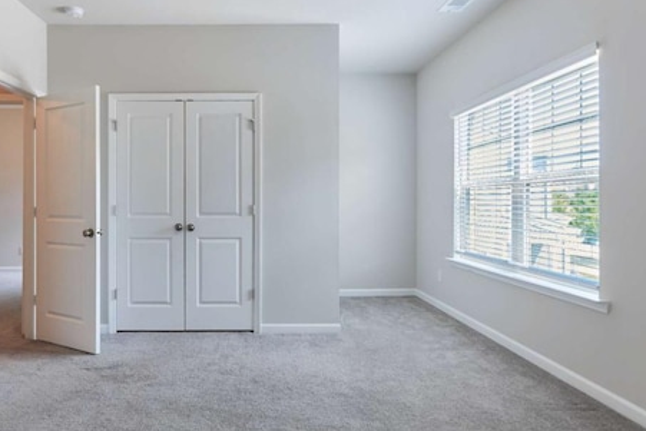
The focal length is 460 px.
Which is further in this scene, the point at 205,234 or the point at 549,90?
the point at 205,234

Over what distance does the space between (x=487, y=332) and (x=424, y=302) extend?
1.39 metres

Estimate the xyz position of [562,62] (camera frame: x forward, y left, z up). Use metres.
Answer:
(3.08, -1.49, 0.96)

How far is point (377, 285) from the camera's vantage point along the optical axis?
19.0ft

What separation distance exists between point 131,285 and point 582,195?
11.5 ft

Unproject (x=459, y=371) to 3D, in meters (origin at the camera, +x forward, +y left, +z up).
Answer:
(3.22, -0.91, -1.06)

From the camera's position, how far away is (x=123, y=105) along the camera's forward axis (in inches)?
156

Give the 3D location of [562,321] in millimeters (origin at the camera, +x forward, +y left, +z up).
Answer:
(3103, -1523, -683)

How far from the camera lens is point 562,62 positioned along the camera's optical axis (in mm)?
3079

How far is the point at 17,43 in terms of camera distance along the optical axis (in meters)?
3.42

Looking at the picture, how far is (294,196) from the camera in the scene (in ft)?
13.4

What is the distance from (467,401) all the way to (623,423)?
2.45 ft

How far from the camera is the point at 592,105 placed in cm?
291

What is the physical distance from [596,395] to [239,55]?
3584 mm

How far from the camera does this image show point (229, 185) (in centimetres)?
402

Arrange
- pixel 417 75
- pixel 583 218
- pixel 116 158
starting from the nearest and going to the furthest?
1. pixel 583 218
2. pixel 116 158
3. pixel 417 75

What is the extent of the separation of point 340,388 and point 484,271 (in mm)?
1868

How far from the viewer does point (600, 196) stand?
2804 mm

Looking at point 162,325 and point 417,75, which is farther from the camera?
point 417,75

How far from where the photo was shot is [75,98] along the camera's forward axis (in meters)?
3.46

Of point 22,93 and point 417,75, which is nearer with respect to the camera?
point 22,93

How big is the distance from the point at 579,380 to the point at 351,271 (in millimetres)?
3104

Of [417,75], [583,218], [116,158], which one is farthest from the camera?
[417,75]
